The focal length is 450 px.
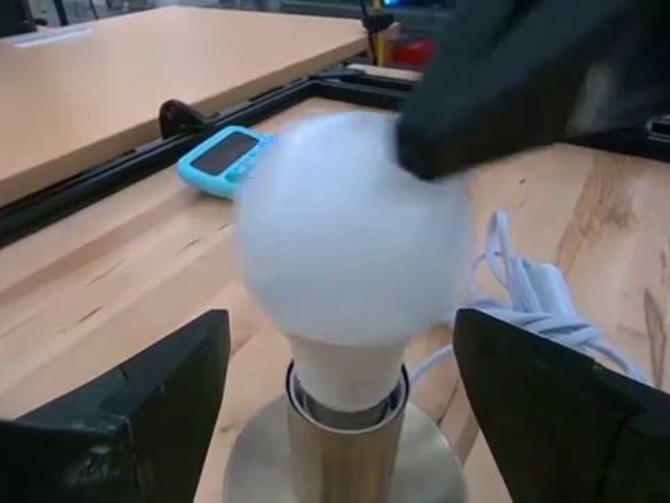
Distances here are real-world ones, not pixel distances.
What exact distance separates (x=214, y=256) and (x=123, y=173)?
0.533ft

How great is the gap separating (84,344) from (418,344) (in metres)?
0.196

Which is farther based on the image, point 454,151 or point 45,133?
point 45,133

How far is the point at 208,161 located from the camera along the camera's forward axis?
1.334ft

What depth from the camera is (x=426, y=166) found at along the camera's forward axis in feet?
0.260

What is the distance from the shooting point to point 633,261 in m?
0.330

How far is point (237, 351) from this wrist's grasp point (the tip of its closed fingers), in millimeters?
162

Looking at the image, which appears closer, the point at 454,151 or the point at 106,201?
the point at 454,151

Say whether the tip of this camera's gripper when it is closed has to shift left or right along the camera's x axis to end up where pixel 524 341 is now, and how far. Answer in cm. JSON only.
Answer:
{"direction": "right", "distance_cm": 3.3}

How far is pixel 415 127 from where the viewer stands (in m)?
0.079

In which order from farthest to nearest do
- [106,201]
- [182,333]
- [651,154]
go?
[651,154]
[106,201]
[182,333]

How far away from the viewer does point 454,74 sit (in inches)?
3.22

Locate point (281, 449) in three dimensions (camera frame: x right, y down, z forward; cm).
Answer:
(-2.5, 9.2, 20.7)

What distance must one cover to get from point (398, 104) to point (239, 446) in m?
0.493

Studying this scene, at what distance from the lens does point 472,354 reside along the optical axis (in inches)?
3.90

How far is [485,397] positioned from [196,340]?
5.9 centimetres

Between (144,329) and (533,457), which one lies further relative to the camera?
(144,329)

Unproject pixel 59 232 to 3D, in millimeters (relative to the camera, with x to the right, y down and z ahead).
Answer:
(-228, -16, 357)

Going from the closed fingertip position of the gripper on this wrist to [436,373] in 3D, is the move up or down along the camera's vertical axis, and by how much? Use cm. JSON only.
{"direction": "down", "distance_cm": 4.6}

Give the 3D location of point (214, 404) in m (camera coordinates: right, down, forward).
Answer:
(-0.025, 0.031, 0.091)

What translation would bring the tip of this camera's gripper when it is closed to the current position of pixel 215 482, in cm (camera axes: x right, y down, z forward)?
(-5.5, 8.1, 8.3)

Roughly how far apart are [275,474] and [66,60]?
2.921ft

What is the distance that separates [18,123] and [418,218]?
623 millimetres

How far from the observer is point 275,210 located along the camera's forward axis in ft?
0.246

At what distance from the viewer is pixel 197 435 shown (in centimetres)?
8.2

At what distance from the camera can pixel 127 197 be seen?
1.325 feet

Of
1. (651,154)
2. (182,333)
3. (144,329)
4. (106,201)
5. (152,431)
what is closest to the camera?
(152,431)
